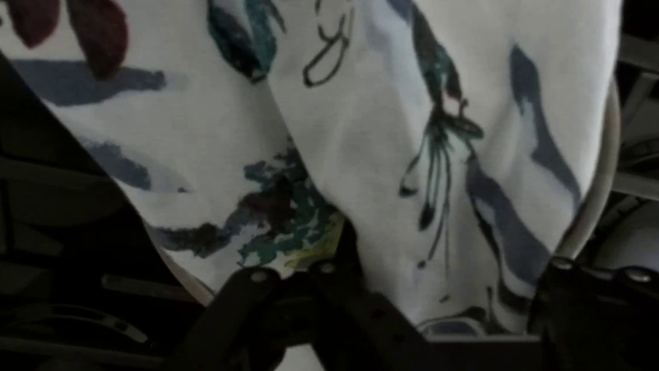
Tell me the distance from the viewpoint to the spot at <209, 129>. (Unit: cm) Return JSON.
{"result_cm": 11.1}

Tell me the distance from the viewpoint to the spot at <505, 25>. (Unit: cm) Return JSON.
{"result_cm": 10.5}

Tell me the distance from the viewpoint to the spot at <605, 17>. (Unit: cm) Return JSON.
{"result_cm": 9.6}

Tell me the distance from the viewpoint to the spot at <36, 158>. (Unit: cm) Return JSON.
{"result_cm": 18.2}

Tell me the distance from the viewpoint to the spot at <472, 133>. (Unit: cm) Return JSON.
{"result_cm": 11.4}

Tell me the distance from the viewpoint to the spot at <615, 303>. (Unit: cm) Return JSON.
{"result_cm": 9.5}

